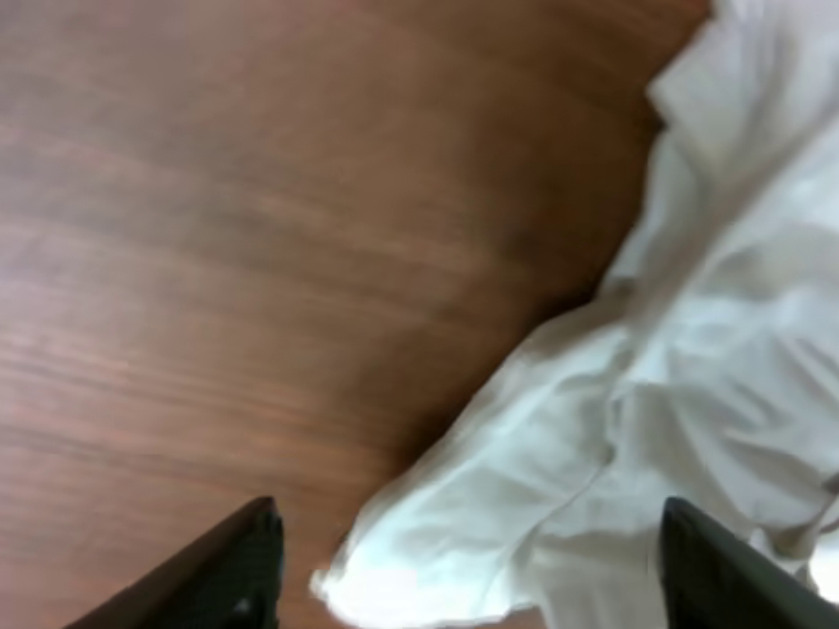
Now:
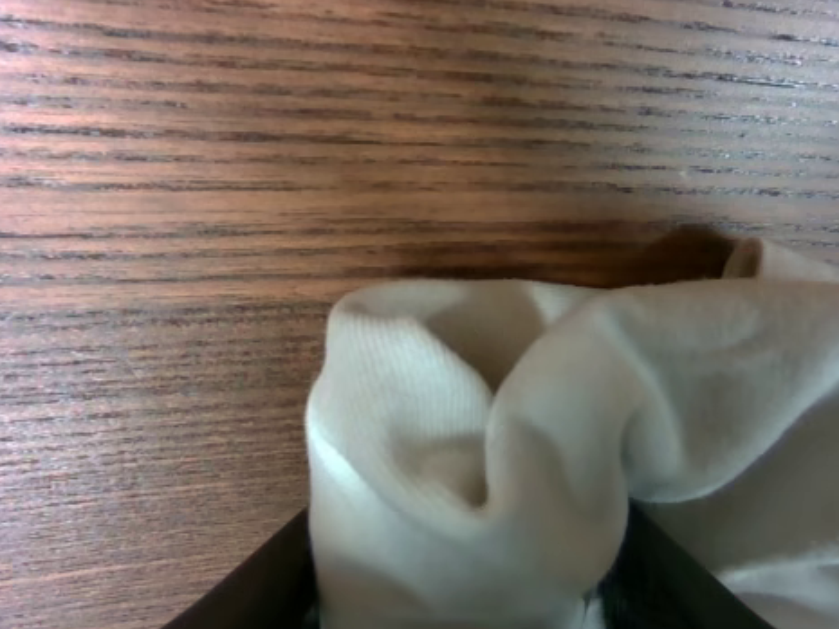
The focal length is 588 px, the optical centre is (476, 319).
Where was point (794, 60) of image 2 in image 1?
out of view
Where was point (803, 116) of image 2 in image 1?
out of view
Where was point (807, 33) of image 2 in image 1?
out of view
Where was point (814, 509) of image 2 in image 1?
out of view
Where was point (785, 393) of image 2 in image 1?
out of view
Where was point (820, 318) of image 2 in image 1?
out of view
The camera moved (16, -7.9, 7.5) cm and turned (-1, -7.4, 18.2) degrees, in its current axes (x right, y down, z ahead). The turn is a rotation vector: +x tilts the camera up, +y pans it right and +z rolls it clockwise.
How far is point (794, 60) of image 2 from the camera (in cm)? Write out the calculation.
Same point in image 1: out of view, so can't triangulate
Depth ~ 8.3 cm
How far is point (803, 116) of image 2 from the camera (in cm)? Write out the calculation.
Same point in image 1: out of view, so can't triangulate
Depth ~ 8.7 cm
